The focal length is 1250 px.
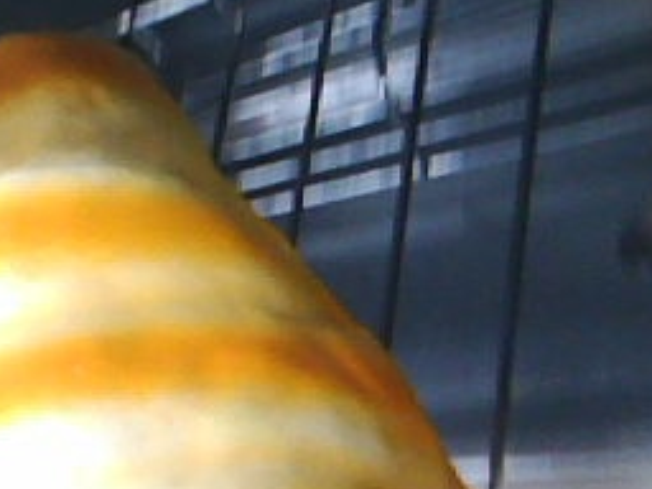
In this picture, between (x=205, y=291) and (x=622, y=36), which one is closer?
(x=205, y=291)

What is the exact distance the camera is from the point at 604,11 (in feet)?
0.933

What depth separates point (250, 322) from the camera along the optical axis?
11.9 cm

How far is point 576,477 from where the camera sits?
22.4cm

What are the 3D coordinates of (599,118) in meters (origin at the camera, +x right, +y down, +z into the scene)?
(0.056, -0.026, 0.275)

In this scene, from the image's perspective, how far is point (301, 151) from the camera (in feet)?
1.038

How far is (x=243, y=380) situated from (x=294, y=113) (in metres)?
0.218

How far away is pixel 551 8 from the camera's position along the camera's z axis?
29.1 cm

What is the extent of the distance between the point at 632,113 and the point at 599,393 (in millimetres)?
67

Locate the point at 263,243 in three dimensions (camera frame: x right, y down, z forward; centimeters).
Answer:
(-0.6, 0.0, 13.1)

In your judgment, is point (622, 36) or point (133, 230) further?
point (622, 36)

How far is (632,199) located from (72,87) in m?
0.154

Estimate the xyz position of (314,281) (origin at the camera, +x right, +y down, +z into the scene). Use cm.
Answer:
(-0.1, 0.4, 13.6)

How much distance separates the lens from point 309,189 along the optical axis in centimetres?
31.6

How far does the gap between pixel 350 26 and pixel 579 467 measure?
0.146 meters

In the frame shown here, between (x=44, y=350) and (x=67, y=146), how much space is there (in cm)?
2.6

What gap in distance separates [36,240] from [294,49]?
0.734ft

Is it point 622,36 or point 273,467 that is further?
point 622,36

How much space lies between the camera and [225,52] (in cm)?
34.7

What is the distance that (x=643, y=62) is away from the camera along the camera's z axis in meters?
0.273

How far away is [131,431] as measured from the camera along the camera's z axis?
10.7cm
